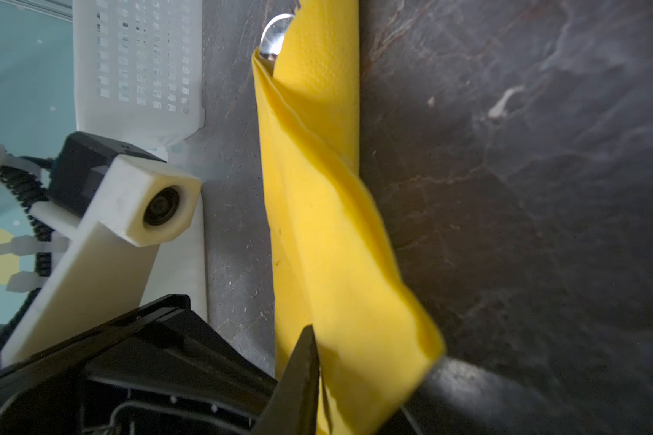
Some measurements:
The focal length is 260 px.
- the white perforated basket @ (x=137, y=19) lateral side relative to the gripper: left
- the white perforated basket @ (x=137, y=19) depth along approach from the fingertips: 0.238 metres
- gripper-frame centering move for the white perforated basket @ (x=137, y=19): 0.190 metres to the left; 0.121 metres up
